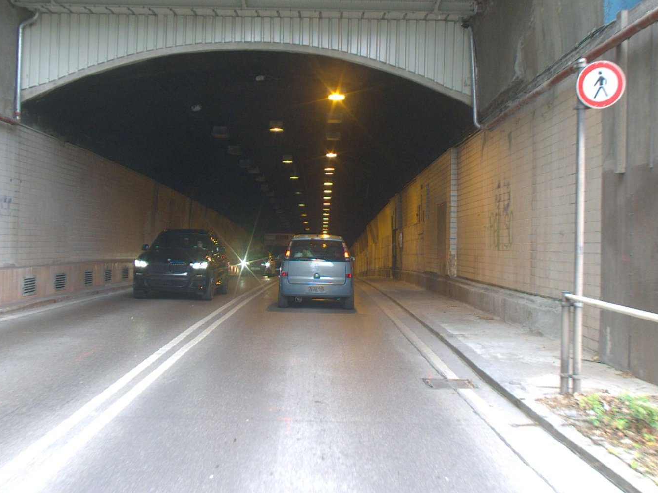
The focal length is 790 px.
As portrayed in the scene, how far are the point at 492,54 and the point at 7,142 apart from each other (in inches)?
397

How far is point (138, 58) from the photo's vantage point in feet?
54.9

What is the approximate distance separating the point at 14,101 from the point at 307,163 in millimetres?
22973

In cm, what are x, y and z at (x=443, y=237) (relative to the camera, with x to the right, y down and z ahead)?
(314, -22, 2167)

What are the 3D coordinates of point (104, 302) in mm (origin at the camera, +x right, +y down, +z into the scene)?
(-5030, 1196, 17708)

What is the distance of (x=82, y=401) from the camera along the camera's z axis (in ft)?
23.7

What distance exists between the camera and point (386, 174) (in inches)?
1331

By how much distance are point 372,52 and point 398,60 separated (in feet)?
1.90

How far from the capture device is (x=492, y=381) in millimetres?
8579

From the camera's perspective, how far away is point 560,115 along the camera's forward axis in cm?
1157

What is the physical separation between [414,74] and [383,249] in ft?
87.7

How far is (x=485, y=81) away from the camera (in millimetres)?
16522

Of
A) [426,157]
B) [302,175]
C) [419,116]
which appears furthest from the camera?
[302,175]

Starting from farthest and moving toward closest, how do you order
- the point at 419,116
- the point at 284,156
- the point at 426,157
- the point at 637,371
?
the point at 284,156
the point at 426,157
the point at 419,116
the point at 637,371

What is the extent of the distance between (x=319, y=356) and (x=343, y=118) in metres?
13.5

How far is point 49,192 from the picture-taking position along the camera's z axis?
18.9 meters

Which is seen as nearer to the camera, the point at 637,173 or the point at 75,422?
the point at 75,422

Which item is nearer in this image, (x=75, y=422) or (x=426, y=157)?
(x=75, y=422)

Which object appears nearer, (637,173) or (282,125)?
(637,173)

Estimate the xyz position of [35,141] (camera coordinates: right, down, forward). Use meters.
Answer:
(-6.65, -2.27, 17.85)

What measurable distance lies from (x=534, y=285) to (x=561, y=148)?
242 centimetres

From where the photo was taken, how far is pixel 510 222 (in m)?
14.7

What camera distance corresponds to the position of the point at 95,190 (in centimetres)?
2278
